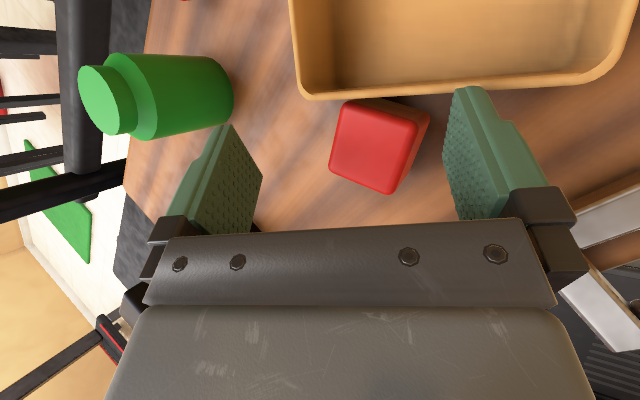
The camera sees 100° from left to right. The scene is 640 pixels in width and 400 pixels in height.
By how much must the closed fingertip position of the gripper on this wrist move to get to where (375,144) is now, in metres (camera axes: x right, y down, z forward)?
(0.021, -0.002, 0.018)

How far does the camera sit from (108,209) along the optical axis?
2.300m

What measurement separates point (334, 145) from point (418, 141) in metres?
0.049

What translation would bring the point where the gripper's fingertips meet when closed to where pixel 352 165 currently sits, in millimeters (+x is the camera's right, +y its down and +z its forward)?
(9, 8, 30)

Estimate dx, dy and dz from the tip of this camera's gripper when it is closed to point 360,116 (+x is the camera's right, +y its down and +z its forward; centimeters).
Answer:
(1.2, -1.6, 1.6)

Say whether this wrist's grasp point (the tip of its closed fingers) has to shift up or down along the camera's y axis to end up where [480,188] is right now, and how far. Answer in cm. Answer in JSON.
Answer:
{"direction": "down", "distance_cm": 2.5}

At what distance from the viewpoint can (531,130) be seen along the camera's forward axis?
0.147m

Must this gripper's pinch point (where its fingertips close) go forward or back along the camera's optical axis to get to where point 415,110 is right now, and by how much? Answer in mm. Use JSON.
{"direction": "forward", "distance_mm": 32}

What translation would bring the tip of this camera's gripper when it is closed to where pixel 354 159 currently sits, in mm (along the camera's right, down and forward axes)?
(10, 5, 28)

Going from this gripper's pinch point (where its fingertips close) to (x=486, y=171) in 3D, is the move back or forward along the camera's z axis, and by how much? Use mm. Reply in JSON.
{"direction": "back", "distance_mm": 49}

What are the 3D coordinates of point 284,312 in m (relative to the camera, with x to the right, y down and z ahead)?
(-0.008, 0.025, 0.060)

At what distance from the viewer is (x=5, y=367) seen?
348.6cm

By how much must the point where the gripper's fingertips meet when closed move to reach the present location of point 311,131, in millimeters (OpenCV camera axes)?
(-16, -26, 86)

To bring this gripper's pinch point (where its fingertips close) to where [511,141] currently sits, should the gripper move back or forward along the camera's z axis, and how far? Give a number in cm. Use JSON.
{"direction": "back", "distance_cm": 4.7}

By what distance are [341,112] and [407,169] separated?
5.4 cm

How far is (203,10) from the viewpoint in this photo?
8.60 inches

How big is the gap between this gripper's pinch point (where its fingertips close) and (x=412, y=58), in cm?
7.6

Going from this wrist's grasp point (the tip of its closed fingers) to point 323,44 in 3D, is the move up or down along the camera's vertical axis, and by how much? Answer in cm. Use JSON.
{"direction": "up", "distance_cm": 6.6}

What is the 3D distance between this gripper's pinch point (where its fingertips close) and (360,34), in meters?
0.084

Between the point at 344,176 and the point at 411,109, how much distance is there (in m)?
0.056
